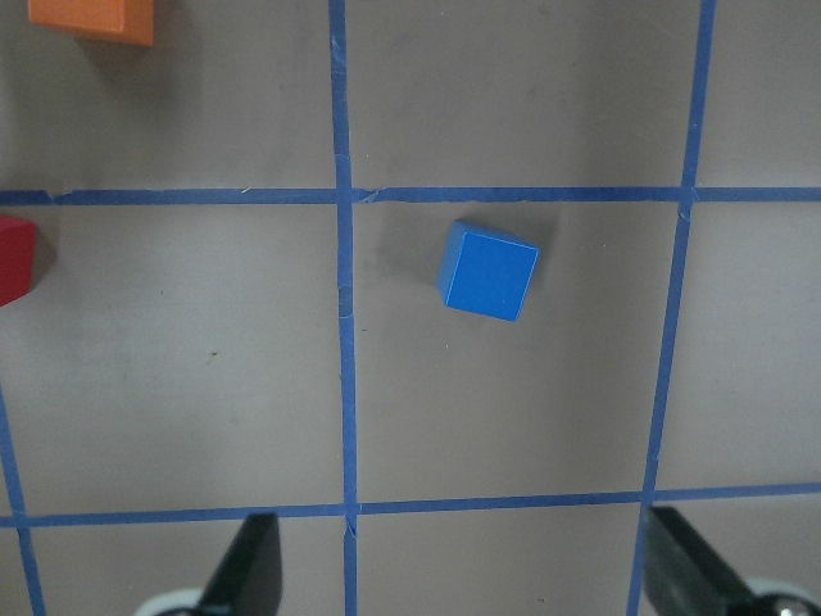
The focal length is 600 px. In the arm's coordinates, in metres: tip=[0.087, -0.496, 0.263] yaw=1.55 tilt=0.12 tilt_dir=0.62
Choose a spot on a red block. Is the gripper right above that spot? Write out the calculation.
Red block: pixel (18, 234)
Going straight down, the gripper lands at: (403, 313)
Error right in the image: about -0.237 m
Error up in the image: about 0.066 m
Image right, in the arm's axes = (cos(yaw), sin(yaw)) = (cos(1.55), sin(1.55)) = (0.021, 1.000)
Image up, in the arm's axes = (-sin(yaw), cos(yaw)) = (-1.000, 0.021)
Move = error right * image right + error up * image up = -0.237 * (0.021, 1.000) + 0.066 * (-1.000, 0.021) = (-0.071, -0.236) m
New position = tip + move = (0.087, -0.496) + (-0.071, -0.236) = (0.016, -0.732) m
Length of the move = sqrt((-0.071)^2 + (-0.236)^2) = 0.246 m
Lined up (within 0.02 m)? 0.246 >= 0.02, so no
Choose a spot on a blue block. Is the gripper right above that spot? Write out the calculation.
Blue block: pixel (489, 266)
Going straight down, the gripper lands at: (403, 313)
Error right in the image: about 0.051 m
Error up in the image: about 0.039 m
Image right, in the arm's axes = (cos(yaw), sin(yaw)) = (cos(1.55), sin(1.55)) = (0.021, 1.000)
Image up, in the arm's axes = (-sin(yaw), cos(yaw)) = (-1.000, 0.021)
Move = error right * image right + error up * image up = 0.051 * (0.021, 1.000) + 0.039 * (-1.000, 0.021) = (-0.038, 0.052) m
New position = tip + move = (0.087, -0.496) + (-0.038, 0.052) = (0.049, -0.444) m
Length of the move = sqrt((-0.038)^2 + 0.052^2) = 0.064 m
Lined up (within 0.02 m)? 0.064 >= 0.02, so no
